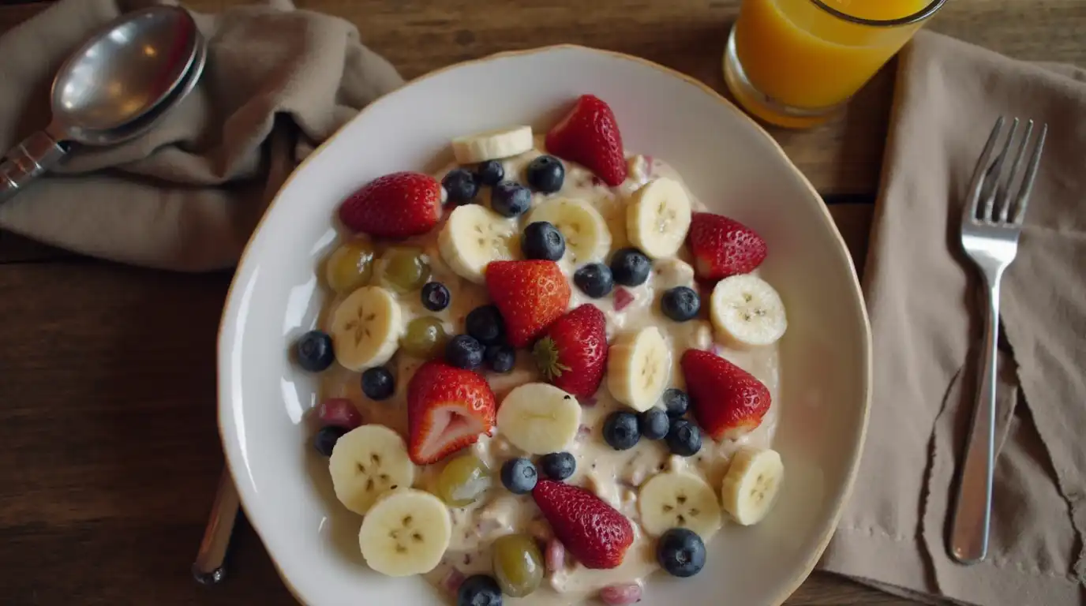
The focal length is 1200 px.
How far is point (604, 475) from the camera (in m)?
0.454
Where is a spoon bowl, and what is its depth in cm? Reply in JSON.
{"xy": [123, 74], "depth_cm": 48.9}
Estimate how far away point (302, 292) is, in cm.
47.5
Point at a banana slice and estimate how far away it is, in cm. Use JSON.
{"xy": [405, 533], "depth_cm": 44.0}
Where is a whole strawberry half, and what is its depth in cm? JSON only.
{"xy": [447, 410], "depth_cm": 43.7}
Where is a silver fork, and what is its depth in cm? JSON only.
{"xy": [991, 261], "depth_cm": 49.9}
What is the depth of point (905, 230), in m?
0.501
